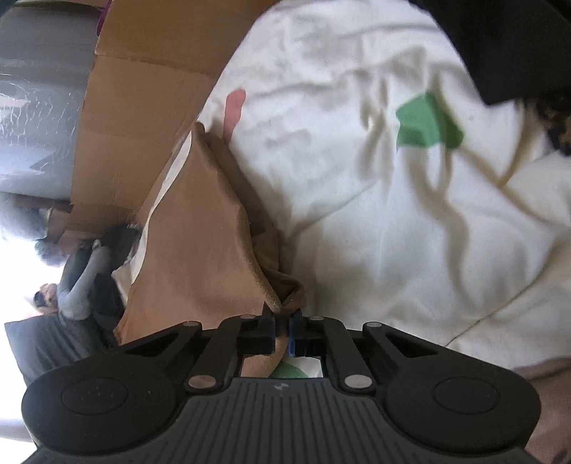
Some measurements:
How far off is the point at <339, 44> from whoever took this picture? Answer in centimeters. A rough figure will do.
16 cm

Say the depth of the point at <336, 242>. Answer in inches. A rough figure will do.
6 in

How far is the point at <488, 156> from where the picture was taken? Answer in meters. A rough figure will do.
0.09 m

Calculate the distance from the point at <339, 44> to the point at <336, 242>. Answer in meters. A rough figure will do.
0.15 m

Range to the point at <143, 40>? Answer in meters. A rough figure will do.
0.25 m

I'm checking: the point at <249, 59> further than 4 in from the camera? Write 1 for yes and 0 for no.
1

